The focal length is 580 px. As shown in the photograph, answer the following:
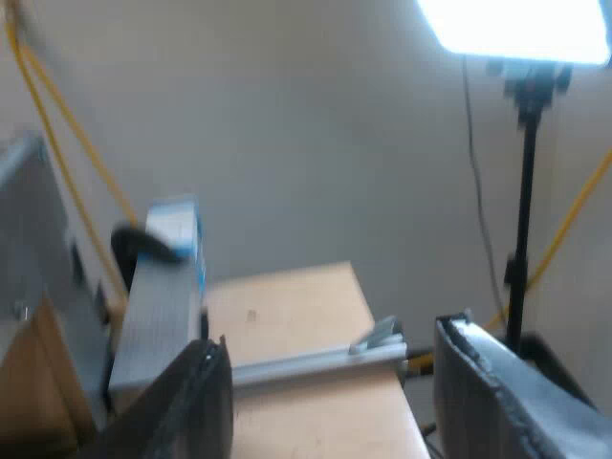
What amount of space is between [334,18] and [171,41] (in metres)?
0.304

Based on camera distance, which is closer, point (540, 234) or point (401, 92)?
point (401, 92)

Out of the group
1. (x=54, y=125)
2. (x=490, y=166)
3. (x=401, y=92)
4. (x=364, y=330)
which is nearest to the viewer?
(x=364, y=330)

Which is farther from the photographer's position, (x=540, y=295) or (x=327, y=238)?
(x=540, y=295)

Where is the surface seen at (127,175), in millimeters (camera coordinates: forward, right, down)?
(1176, -375, -129)

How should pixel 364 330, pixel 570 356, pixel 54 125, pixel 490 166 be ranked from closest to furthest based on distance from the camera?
pixel 364 330
pixel 54 125
pixel 490 166
pixel 570 356

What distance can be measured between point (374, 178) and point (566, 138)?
424mm

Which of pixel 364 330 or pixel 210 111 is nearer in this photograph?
pixel 364 330

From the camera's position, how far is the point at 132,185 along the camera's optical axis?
118.7 cm

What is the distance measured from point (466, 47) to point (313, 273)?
40.6 centimetres

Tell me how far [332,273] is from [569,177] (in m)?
0.672

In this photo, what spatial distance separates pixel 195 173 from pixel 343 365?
0.664 m

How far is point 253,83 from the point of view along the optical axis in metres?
1.138

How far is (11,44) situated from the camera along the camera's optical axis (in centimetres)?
101.0

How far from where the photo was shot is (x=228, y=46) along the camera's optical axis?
3.592 feet

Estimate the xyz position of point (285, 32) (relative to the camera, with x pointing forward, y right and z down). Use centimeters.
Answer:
(110.2, -5.5, -39.1)

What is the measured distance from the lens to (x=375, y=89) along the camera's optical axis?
1191 millimetres

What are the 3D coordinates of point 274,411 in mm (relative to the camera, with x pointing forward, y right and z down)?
(659, -45, 193)

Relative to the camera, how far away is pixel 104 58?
1.063 m

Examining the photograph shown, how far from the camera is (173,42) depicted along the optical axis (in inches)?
42.22

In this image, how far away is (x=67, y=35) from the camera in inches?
40.64

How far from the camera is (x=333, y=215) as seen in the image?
4.301 feet

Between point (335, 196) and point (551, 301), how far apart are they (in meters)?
0.648
